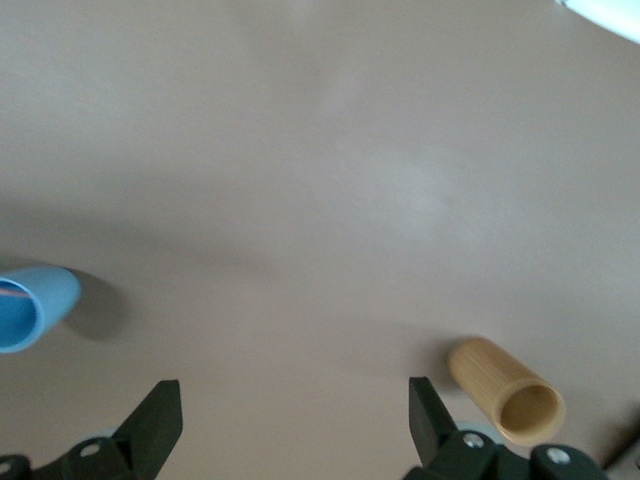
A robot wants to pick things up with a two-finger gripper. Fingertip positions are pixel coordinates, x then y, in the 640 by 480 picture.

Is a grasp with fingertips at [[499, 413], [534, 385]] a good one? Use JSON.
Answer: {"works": false, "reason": "too_narrow"}

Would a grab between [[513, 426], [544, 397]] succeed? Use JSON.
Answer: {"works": false, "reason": "too_narrow"}

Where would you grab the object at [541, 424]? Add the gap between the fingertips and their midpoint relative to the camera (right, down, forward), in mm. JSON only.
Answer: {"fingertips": [[487, 425], [542, 372]], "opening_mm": 90, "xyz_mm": [228, 187, 455]}

